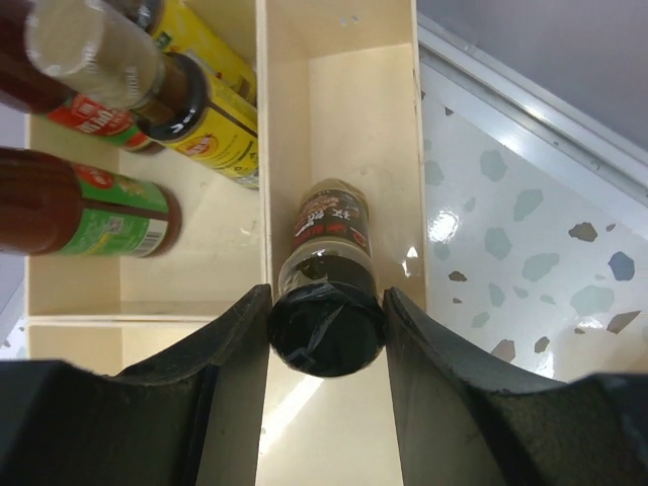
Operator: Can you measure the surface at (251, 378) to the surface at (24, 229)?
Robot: 14.5 cm
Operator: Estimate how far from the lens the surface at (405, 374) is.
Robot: 10.6 cm
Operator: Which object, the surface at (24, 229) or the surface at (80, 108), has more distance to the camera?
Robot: The surface at (80, 108)
